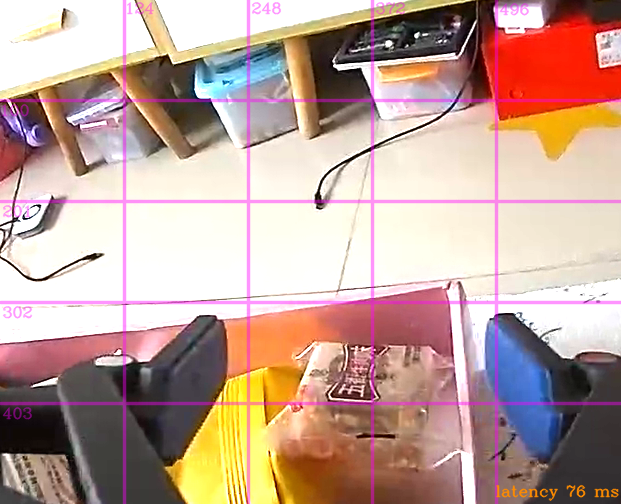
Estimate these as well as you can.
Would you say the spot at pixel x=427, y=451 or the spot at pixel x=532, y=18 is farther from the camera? spot at pixel x=532, y=18
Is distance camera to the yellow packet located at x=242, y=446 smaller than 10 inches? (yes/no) yes
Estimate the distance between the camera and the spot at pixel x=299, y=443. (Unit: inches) 6.9
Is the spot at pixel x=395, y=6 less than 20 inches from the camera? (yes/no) no
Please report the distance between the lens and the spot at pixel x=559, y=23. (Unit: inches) 31.9
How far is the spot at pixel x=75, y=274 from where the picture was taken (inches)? 38.8
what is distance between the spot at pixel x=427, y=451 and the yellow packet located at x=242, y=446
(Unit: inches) 2.0
